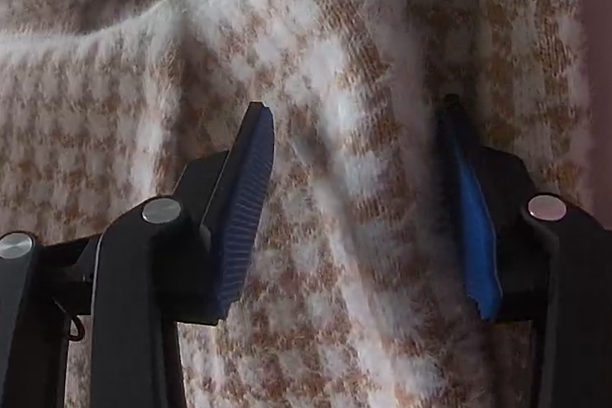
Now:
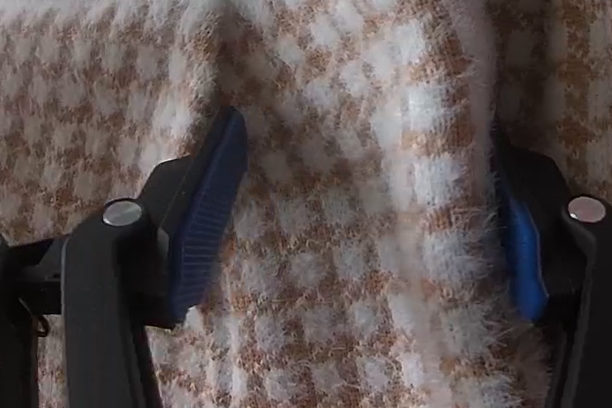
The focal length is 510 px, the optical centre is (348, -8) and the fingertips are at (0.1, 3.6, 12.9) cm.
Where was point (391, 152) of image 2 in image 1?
[332, 153]
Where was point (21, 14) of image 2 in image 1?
[25, 55]
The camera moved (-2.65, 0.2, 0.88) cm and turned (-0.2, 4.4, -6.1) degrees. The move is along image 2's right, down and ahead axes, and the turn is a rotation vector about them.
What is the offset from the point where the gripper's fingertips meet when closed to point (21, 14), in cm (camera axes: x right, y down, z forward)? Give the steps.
Match in image 1: (25, 55)
Lens distortion: too large to triangulate
Depth ~ 14.1 cm
Right of the camera ~ -10.6 cm
Down from the camera ~ 0.7 cm
Offset = (right, down, depth) - fingertips = (-10.6, 0.7, 14.1) - (0.1, 3.6, 12.9) = (-10.7, -2.9, 1.2) cm
Between the fingers? no
